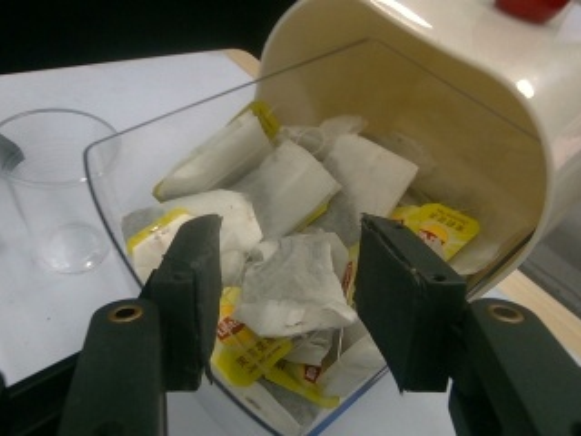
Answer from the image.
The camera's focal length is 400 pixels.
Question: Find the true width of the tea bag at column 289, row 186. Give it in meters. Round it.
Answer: 0.04

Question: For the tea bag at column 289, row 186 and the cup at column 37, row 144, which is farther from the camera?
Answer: cup

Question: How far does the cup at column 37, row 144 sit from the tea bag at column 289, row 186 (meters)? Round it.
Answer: 0.17

